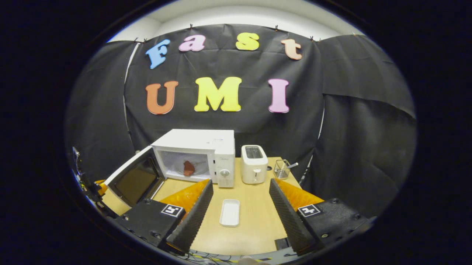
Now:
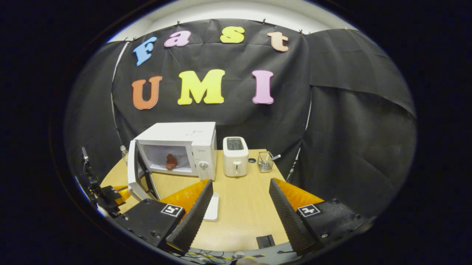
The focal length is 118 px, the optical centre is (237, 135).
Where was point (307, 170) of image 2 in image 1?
[319, 176]
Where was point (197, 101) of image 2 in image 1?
[214, 108]
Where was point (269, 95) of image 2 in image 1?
[285, 104]
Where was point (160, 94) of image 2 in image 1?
[176, 100]
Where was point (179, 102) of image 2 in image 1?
[196, 109]
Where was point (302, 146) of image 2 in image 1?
[314, 154]
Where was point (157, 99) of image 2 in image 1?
[172, 105]
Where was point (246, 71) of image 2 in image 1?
[262, 80]
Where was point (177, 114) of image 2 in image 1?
[193, 120]
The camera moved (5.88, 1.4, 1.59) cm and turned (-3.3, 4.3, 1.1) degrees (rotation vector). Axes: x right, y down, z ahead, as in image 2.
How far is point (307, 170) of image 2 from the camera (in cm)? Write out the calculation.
Match in image 1: (319, 176)
Lens distortion: too large to triangulate
Estimated depth ≈ 93.4 cm
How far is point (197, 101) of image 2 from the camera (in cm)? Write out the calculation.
Match in image 1: (214, 108)
Lens distortion: too large to triangulate
Estimated depth ≈ 85.1 cm
